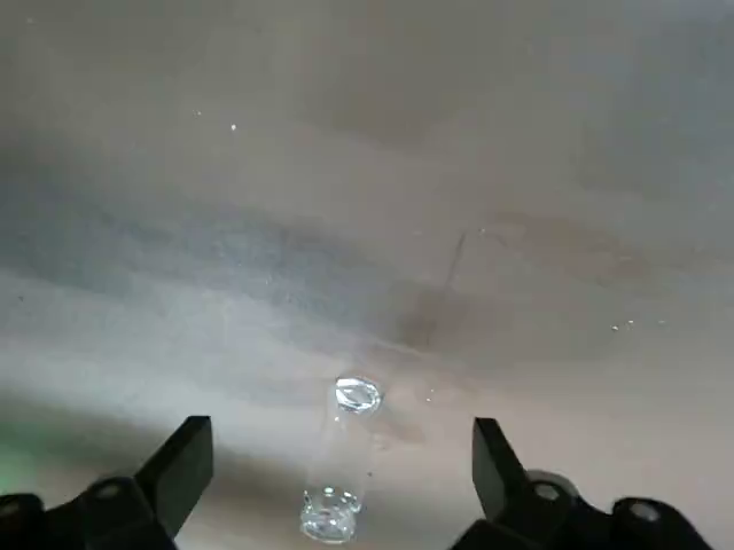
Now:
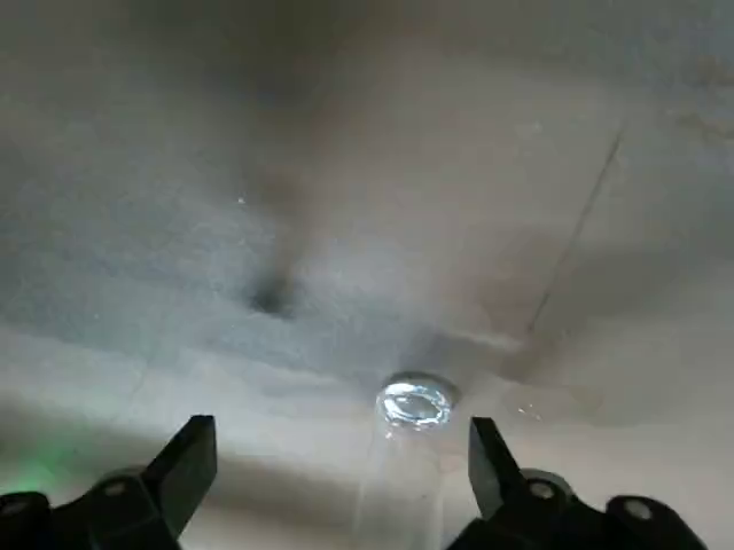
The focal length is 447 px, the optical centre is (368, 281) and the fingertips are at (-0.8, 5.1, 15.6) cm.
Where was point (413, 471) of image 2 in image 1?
[354, 449]
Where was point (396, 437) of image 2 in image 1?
[342, 420]
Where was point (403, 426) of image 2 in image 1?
[347, 411]
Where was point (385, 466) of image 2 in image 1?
[333, 446]
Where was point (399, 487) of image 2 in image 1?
[345, 465]
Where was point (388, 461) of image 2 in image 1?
[335, 441]
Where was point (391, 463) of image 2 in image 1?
[337, 443]
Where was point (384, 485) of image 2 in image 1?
[334, 463]
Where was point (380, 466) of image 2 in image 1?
[329, 446]
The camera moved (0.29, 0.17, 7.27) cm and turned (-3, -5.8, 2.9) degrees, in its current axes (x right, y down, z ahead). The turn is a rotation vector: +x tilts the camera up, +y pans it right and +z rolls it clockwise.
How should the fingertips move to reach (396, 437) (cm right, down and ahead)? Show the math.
Same point in image 1: (342, 420)
Lens distortion: small
Without the rotation = (342, 420) rotated by (3, 5.8, -2.9) degrees = (394, 395)
Parallax in y = 395 − 437 = -42 px
Pixels from centre = 395 − 281 = 114 px
Depth = (focal length × move down − pixels from centre × move ahead) ÷ parallax = (447 × 0.17 − 114 × 7.27) ÷ (-42) = (75.99 − 828.78) ÷ (-42) = -752.79 ÷ (-42) = 17.9 cm
Right of the camera = (x − centre x) × depth ÷ focal length = (396 − 368) × 17.9 ÷ 447 = 1.1 cm
Down from the camera = (y − centre y) × depth ÷ focal length = (437 − 281) × 17.9 ÷ 447 = 6.2 cm
Offset = (right, down, depth) − fingertips = (1.1, 6.2, 17.9) − (-0.8, 5.1, 15.6) = (1.9, 1.1, 2.3) cm
If I closed now, would that point be between the fingertips? no
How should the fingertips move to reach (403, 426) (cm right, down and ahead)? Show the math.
Same point in image 1: (347, 411)
Lens distortion: small
Without the rotation = (347, 411) rotated by (3, 5.8, -2.9) degrees = (398, 386)
Parallax in y = 386 − 426 = -40 px
Pixels from centre = 386 − 281 = 105 px
Depth = (focal length × move down − pixels from centre × move ahead) ÷ parallax = (447 × 0.17 − 105 × 7.27) ÷ (-40) = (75.99 − 763.35) ÷ (-40) = -687.36 ÷ (-40) = 17.2 cm
Right of the camera = (x − centre x) × depth ÷ focal length = (403 − 368) × 17.2 ÷ 447 = 1.3 cm
Down from the camera = (y − centre y) × depth ÷ focal length = (426 − 281) × 17.2 ÷ 447 = 5.6 cm
Offset = (right, down, depth) − fingertips = (1.3, 5.6, 17.2) − (-0.8, 5.1, 15.6) = (2.1, 0.5, 1.6) cm
If I closed now, would that point be between the fingertips? no
